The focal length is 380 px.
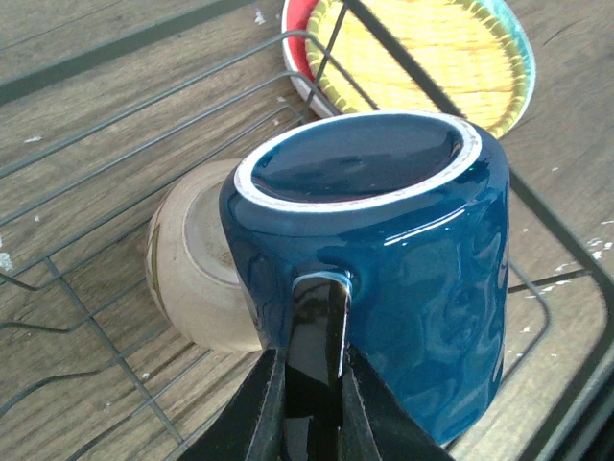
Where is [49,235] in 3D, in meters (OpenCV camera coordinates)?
(-0.171, 0.001, 0.243)

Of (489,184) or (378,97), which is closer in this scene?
(489,184)

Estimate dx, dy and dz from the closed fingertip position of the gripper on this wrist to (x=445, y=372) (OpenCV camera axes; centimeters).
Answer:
(3.6, 0.3, 0.6)

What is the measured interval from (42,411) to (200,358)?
9.0 cm

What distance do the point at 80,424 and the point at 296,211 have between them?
214 mm

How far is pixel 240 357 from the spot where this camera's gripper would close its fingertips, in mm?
162

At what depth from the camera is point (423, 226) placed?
0.082m

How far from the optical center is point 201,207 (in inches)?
7.21

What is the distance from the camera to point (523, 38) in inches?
12.72

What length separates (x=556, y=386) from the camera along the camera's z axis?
0.284 m

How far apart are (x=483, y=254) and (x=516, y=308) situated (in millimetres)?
249

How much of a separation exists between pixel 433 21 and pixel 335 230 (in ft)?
1.022

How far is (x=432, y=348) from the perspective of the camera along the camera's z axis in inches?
3.75

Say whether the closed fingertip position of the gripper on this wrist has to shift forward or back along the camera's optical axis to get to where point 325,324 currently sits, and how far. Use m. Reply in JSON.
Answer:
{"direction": "back", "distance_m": 0.018}

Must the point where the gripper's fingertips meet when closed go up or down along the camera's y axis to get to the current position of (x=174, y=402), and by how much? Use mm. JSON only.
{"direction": "down", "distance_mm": 69}

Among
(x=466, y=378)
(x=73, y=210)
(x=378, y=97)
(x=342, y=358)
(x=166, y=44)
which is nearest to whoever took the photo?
(x=342, y=358)

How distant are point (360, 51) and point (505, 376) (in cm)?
27.2

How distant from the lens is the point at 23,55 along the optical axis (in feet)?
0.908

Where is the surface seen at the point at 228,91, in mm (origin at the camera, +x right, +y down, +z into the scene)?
(-67, -115, 304)

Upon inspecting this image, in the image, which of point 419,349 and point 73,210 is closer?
point 419,349

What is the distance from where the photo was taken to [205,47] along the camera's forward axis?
31.2 cm

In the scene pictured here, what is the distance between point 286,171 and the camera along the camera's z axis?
11.6 centimetres

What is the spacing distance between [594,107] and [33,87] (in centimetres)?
51.4

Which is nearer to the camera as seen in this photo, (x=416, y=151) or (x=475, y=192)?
(x=475, y=192)

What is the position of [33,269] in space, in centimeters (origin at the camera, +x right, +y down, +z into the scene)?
(-17.5, 2.2, 23.4)

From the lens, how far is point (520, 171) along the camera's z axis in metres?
0.341

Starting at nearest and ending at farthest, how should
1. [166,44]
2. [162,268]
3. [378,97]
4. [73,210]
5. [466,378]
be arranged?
[466,378], [162,268], [73,210], [378,97], [166,44]
